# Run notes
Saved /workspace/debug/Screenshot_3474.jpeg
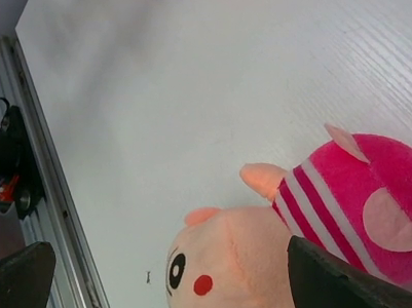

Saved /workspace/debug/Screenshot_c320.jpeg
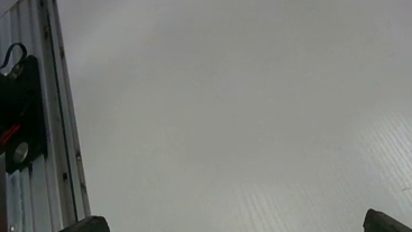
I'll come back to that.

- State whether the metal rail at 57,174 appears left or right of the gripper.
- Left.
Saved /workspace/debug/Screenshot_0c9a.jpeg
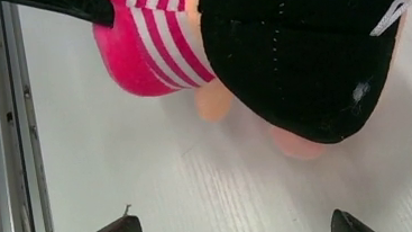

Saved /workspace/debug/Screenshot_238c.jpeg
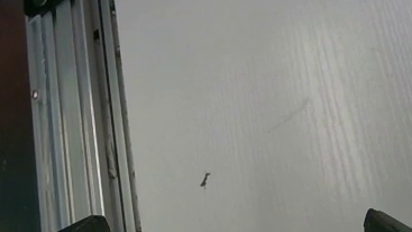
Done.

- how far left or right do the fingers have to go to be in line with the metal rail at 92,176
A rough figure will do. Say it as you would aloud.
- Left five inches.
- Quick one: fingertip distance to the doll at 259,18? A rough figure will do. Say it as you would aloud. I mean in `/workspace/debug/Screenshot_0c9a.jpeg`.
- Three inches.
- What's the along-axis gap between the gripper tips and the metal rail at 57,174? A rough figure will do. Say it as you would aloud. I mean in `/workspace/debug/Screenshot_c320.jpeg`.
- Ten inches.
